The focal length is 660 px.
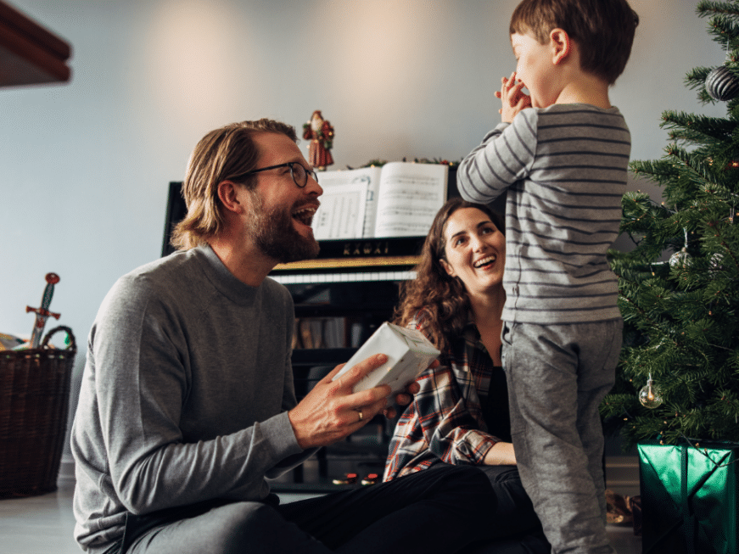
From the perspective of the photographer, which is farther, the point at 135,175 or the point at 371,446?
the point at 135,175

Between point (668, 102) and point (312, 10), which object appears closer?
point (668, 102)

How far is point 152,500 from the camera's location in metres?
1.00

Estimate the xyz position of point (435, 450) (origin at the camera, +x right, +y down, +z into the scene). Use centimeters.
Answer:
(16, 41, 156)

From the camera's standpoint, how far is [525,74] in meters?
1.32

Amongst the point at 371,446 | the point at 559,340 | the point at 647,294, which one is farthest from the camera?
the point at 371,446

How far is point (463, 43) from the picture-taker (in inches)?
119

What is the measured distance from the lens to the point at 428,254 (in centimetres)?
192

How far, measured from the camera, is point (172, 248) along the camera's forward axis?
287 cm

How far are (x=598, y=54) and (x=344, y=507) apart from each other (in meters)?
1.01

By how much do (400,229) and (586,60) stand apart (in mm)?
1370

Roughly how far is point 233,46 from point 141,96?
22.2 inches

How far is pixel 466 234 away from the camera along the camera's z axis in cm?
182

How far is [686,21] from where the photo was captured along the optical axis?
2.75 meters

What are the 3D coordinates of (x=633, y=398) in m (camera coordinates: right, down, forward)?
(0.80, 0.37, 1.96)

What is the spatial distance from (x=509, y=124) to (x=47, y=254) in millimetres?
2975

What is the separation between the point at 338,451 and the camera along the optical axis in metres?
2.54

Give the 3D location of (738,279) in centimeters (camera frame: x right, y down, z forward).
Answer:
(93, 1, 163)

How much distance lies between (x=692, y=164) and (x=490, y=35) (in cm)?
147

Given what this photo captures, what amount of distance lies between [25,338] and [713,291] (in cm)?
324

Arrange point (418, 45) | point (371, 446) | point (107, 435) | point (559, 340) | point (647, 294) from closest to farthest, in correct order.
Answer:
point (107, 435) < point (559, 340) < point (647, 294) < point (371, 446) < point (418, 45)

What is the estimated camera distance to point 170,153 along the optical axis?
134 inches

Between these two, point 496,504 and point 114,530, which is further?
point 496,504
